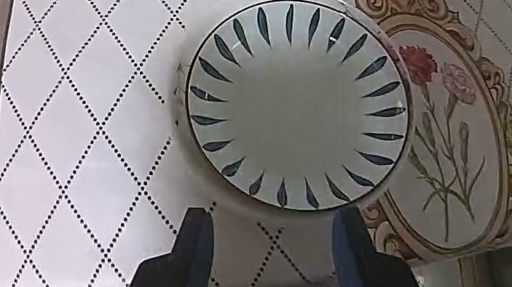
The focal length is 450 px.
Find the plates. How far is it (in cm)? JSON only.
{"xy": [300, 104], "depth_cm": 37.0}
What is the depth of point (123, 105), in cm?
36.3
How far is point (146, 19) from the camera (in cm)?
39.6
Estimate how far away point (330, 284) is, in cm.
34.5
